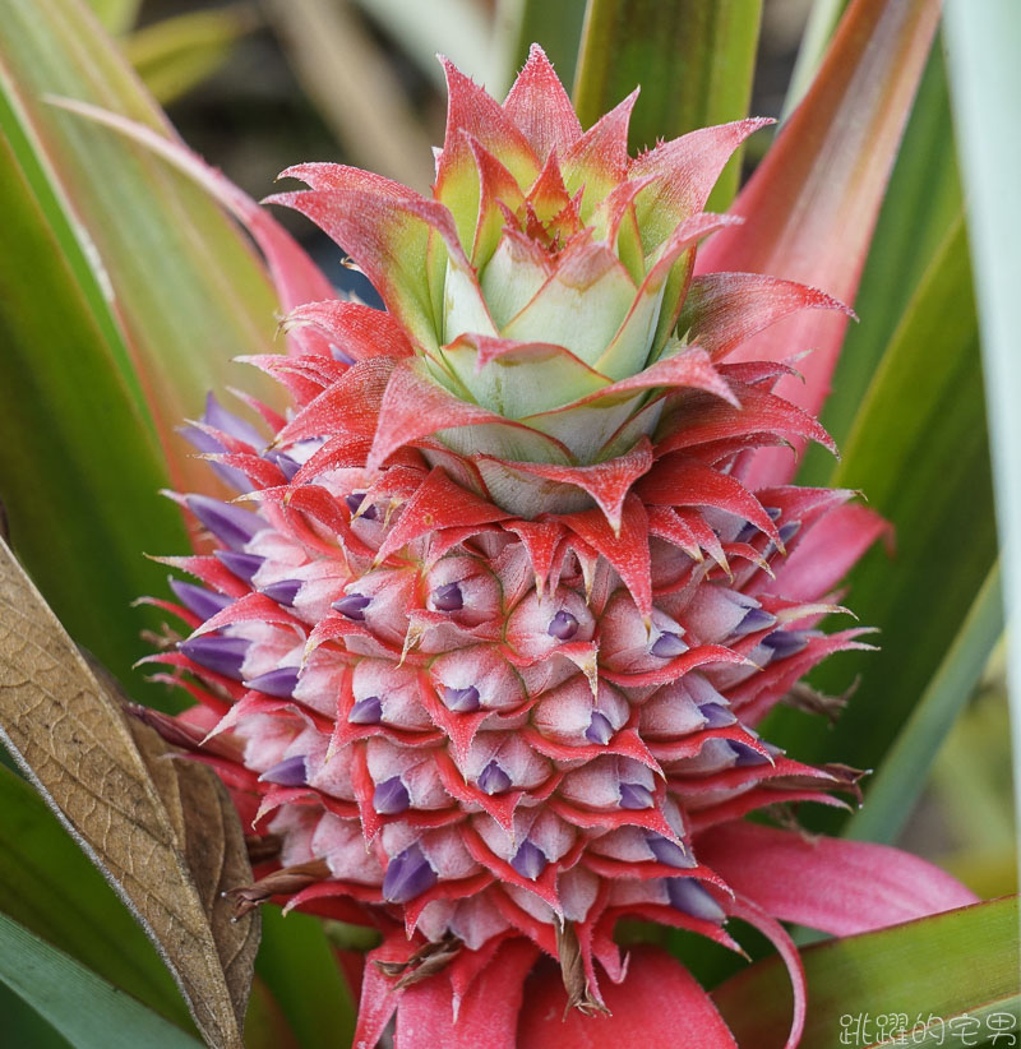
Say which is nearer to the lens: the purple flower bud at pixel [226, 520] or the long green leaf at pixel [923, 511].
The purple flower bud.
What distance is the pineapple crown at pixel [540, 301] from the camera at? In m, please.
0.173 m.
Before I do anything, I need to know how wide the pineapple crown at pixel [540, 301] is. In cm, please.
5.9 cm.
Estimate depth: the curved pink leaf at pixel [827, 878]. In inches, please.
8.4 in.
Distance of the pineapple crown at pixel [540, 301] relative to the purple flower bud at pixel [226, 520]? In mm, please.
59 mm.
